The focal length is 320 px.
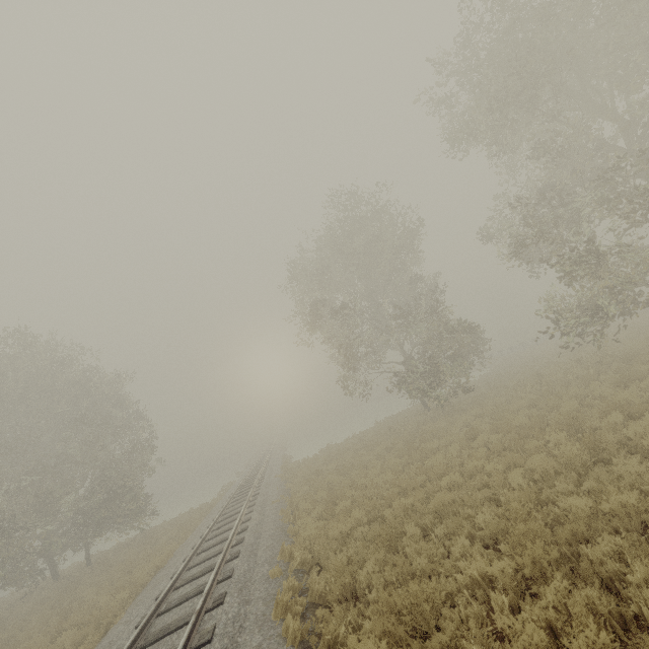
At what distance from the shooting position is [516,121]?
14.7 m

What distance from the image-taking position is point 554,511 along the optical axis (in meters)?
6.19

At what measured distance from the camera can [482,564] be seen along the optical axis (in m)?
5.43

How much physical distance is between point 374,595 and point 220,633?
3087mm

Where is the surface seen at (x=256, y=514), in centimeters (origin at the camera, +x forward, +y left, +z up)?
(1460, 308, -856)

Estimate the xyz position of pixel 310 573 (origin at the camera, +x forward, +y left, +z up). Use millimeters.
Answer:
(8133, 343, -6239)

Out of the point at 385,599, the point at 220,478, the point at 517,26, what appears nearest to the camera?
the point at 385,599

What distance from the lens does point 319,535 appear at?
30.4 feet

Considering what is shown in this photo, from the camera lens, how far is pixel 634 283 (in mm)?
13047

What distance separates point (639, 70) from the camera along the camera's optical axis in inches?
541

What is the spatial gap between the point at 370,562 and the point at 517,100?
1916 centimetres

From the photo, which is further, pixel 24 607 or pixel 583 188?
pixel 24 607

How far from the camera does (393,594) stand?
559 centimetres

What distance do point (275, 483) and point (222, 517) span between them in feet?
15.9

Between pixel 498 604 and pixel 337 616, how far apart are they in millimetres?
2729

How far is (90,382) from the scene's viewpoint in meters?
22.6

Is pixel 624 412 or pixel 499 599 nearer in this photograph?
pixel 499 599

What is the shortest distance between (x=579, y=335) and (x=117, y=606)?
21.4 metres

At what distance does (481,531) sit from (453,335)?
1442 centimetres

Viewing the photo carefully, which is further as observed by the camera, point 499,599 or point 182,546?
point 182,546

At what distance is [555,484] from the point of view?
7301 millimetres

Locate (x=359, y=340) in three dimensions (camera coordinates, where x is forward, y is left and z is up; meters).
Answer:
(21.91, -2.36, -1.06)

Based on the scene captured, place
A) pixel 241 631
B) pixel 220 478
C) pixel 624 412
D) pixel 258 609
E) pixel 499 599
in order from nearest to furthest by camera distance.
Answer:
pixel 499 599
pixel 241 631
pixel 258 609
pixel 624 412
pixel 220 478
